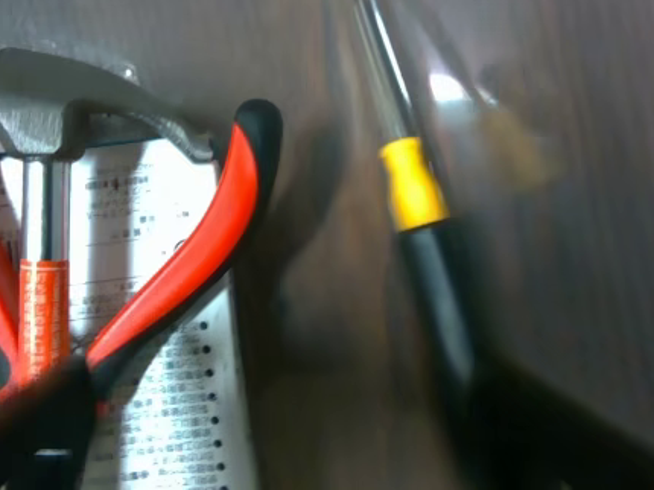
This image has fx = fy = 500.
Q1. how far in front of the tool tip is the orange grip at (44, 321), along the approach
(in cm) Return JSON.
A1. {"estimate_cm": 1.2}

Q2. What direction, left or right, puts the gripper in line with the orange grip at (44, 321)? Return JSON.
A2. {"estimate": "left"}

